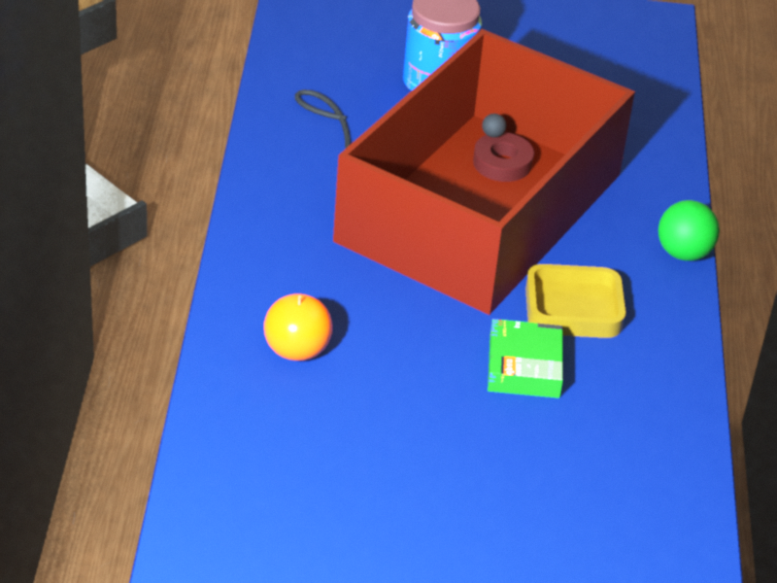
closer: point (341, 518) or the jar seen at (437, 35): Point (341, 518)
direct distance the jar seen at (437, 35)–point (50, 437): 0.87 m
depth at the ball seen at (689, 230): 2.12 m
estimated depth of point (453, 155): 2.28 m
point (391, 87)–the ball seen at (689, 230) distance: 0.45 m
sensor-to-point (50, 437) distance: 2.76 m
